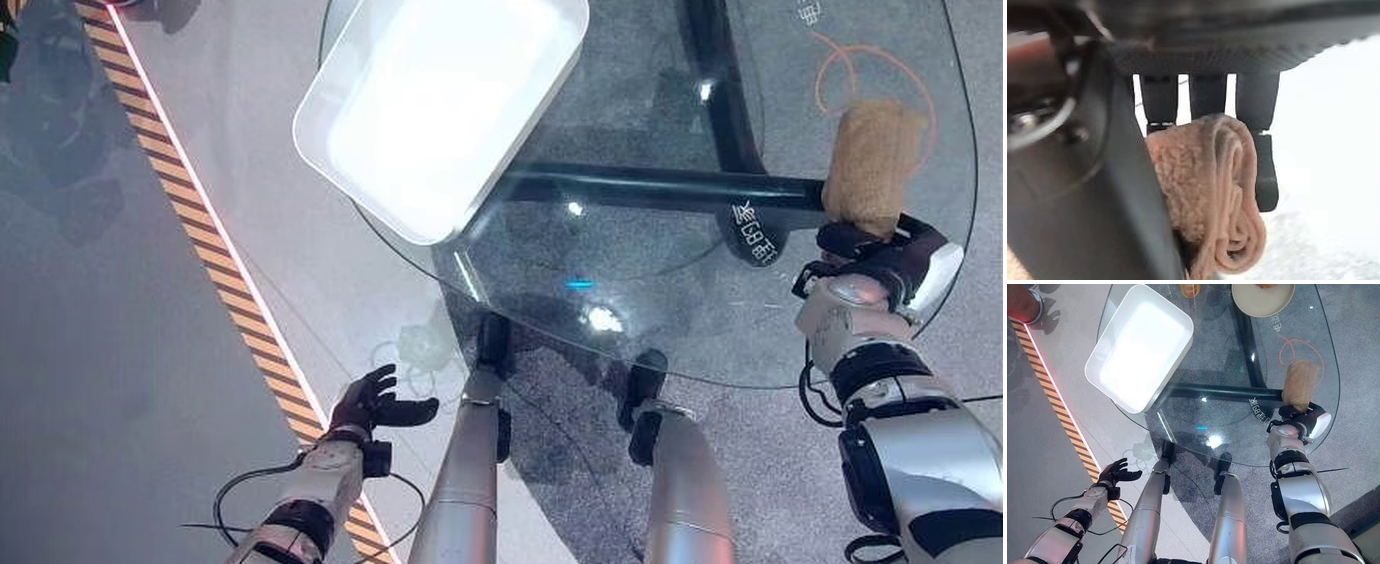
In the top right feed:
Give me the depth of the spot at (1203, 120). 9.1 centimetres.
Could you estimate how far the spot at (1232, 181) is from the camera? 9.5 centimetres.
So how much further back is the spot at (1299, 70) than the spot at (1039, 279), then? 13.0 centimetres.
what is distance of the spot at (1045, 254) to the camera 6.1 centimetres.
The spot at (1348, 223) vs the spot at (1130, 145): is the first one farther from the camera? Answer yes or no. Yes.
